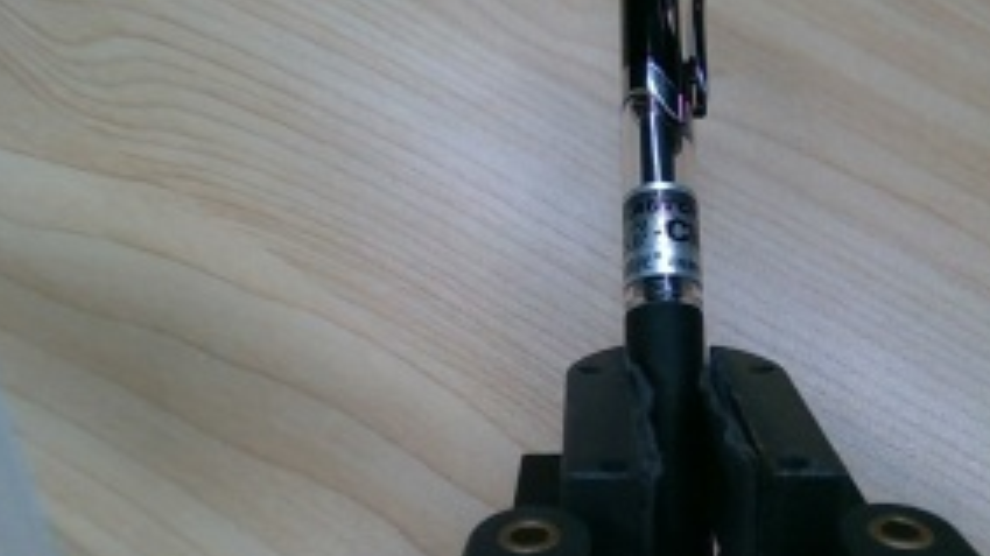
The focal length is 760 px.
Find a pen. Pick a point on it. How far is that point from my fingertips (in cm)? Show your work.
Where the fingertips would meet: at (667, 400), depth ≈ 11.2 cm
Pen: at (673, 278), depth ≈ 10.7 cm
Ahead = object depth − fingertip depth = 10.7 − 11.2 = -0.5 cm
Right of the fingertips ≈ 0.0 cm
Down from the fingertips ≈ -1.8 cm
Distance = √(ahead² + right² + down²) = √((-0.5)² + 0.0² + (-1.8)²) = 1.9 cm
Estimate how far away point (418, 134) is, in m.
0.18
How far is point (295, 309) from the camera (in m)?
0.16
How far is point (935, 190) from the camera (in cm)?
17.0
